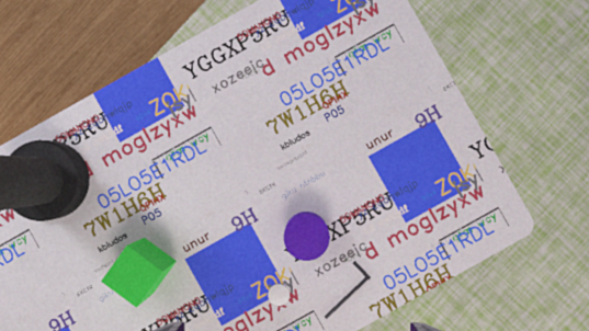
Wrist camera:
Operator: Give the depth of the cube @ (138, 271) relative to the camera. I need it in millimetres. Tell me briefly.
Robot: Looking through the camera, the cube @ (138, 271) is about 412 millimetres away.
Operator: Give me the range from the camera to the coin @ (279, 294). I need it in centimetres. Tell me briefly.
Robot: Along the camera's viewing axis, the coin @ (279, 294) is 45.3 centimetres out.
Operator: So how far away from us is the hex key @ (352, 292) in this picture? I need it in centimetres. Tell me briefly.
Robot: The depth of the hex key @ (352, 292) is 44.9 centimetres.
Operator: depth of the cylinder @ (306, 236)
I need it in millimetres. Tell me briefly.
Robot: Along the camera's viewing axis, the cylinder @ (306, 236) is 425 millimetres out.
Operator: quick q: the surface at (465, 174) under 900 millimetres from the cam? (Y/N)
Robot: Y.
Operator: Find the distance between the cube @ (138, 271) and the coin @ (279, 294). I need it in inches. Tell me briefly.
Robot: The estimated distance from the coin @ (279, 294) to the cube @ (138, 271) is 6.0 inches.
